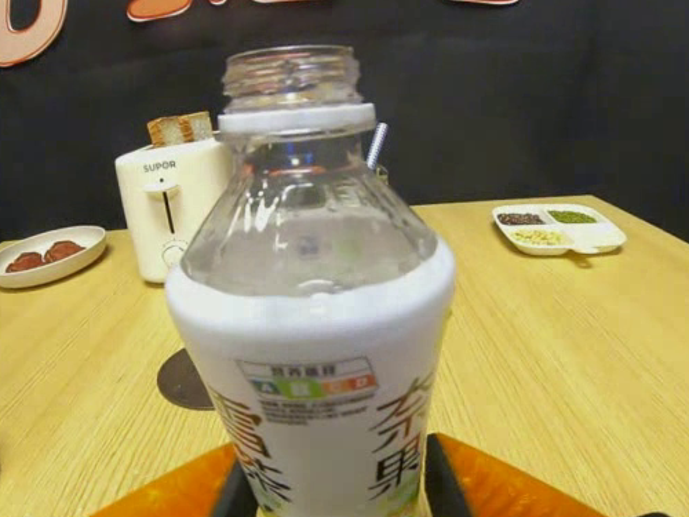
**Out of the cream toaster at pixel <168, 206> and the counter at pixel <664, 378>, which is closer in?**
In the comparison between the cream toaster at pixel <168, 206> and the counter at pixel <664, 378>, the closer to the camera is the counter.

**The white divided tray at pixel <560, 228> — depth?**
Seen from the camera, the white divided tray at pixel <560, 228> lies at a depth of 504 mm.

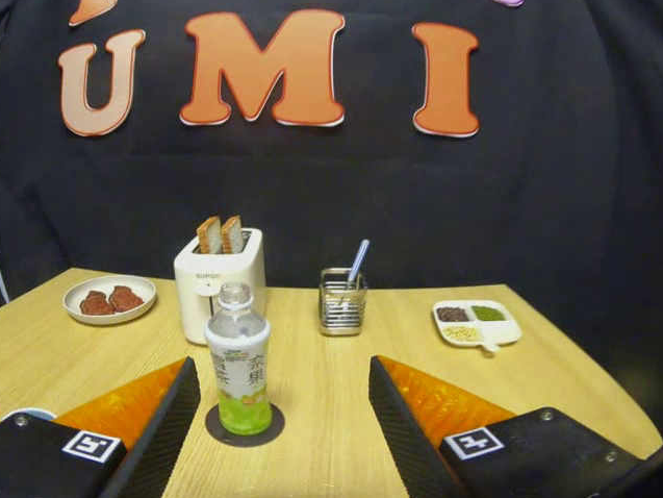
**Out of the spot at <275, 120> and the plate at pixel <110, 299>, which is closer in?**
In the comparison between the spot at <275, 120> and the plate at pixel <110, 299>, the closer to the camera is the plate at pixel <110, 299>.

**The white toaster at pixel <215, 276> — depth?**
Seen from the camera, the white toaster at pixel <215, 276> lies at a depth of 435 mm.

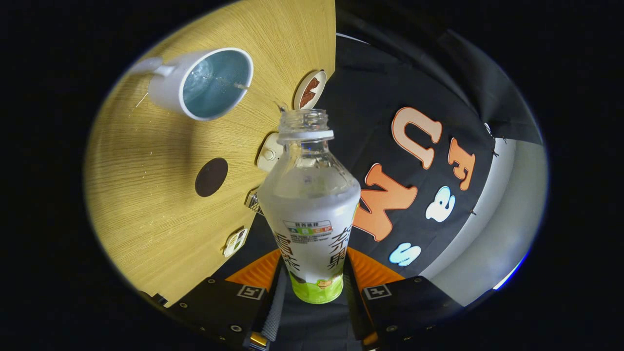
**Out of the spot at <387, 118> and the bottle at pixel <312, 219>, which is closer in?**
In the comparison between the spot at <387, 118> and the bottle at pixel <312, 219>, the closer to the camera is the bottle at pixel <312, 219>.

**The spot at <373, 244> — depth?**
Seen from the camera, the spot at <373, 244> lies at a depth of 752 mm.

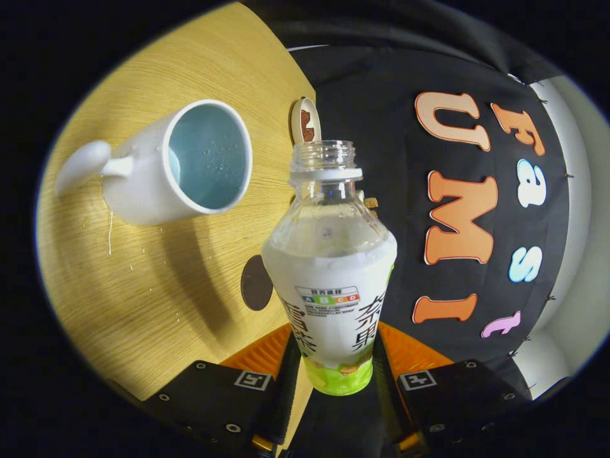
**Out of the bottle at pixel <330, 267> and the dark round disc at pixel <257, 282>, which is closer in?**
In the comparison between the bottle at pixel <330, 267> and the dark round disc at pixel <257, 282>, the closer to the camera is the bottle.

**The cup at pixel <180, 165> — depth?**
Seen from the camera, the cup at pixel <180, 165> lies at a depth of 171 mm.

